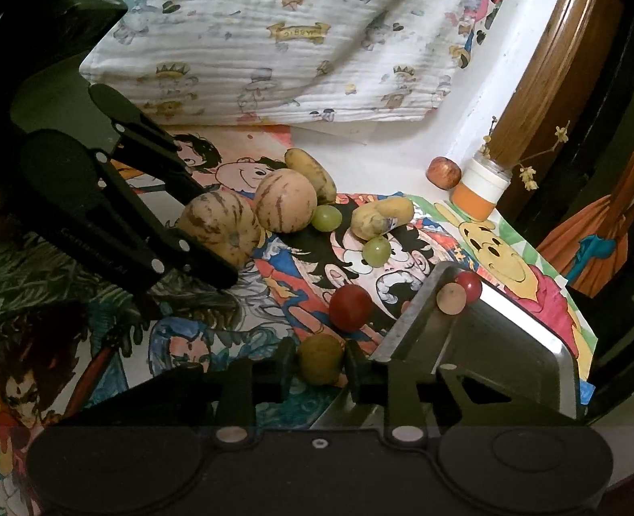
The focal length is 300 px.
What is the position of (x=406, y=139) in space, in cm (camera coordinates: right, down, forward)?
(16.4, -22.2, 51.4)

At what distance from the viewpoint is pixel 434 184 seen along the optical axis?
1.800 feet

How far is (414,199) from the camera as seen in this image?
43.6cm

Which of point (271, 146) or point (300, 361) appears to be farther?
point (271, 146)

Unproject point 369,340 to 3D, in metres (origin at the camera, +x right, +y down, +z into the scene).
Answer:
(0.036, 0.056, 0.201)

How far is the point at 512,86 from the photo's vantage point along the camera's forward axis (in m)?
0.436

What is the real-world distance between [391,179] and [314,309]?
33.8 cm

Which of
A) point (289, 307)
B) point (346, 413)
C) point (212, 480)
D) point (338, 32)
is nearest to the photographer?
point (212, 480)

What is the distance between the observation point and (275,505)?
0.115 ft

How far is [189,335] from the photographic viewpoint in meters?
0.149

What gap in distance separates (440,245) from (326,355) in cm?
26.0

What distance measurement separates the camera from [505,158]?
479 millimetres

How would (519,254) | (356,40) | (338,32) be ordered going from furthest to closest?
(519,254), (356,40), (338,32)

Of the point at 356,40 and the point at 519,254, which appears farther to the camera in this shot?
the point at 519,254

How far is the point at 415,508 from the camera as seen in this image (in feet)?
0.109

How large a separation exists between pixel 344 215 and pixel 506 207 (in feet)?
1.704

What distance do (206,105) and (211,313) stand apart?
255mm

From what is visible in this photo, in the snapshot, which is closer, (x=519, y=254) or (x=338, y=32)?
(x=338, y=32)

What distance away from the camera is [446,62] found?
37.7 cm

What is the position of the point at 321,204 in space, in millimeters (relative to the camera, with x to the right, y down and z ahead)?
(4, -53, 295)

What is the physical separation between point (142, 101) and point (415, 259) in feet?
1.119

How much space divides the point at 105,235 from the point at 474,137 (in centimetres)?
64.8

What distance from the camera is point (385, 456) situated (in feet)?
0.153
